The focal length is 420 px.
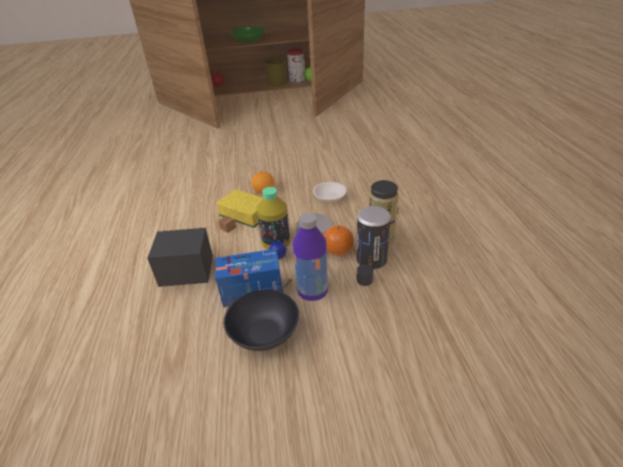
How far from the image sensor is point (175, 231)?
881mm

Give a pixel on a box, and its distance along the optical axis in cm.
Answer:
[246,274], 77.0 cm

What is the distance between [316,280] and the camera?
2.560ft

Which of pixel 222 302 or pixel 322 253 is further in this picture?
pixel 222 302

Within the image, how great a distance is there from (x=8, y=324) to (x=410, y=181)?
3.203 ft

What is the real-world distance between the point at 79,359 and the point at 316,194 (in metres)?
0.645

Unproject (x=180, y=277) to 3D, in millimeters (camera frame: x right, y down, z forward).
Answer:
(-268, 91, 853)

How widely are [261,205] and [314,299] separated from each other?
233 mm

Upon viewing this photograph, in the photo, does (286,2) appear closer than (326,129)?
No

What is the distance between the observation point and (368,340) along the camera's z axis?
73.2 cm

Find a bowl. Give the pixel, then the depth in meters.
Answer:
(261, 319), 0.776 meters

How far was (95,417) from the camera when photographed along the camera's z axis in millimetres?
643

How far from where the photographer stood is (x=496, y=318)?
0.755 m

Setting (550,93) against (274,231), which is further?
(550,93)

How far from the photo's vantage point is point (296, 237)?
74.7 cm

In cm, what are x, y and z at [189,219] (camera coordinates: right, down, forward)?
(-31.0, -3.6, 105.5)

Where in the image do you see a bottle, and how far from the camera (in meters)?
(273, 219), 0.886 meters

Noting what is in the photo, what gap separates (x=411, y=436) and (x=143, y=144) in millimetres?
1246

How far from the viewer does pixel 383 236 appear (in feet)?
2.689

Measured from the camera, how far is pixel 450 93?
5.415 feet
